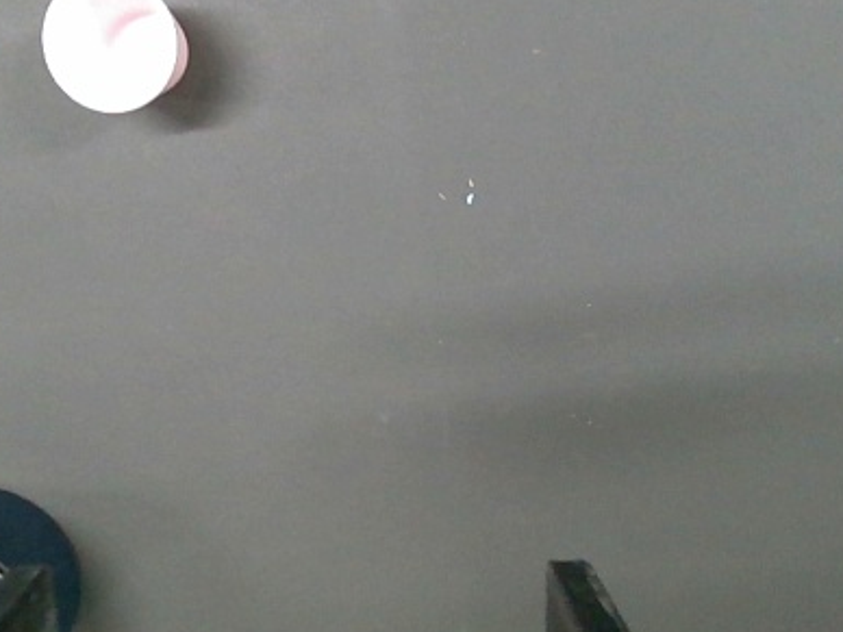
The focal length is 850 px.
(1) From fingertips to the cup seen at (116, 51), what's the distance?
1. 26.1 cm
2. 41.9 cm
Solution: 2
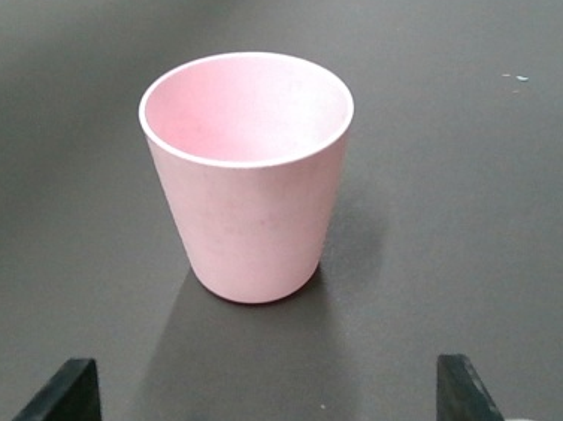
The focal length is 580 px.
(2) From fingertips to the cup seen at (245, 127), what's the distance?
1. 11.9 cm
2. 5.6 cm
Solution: 1
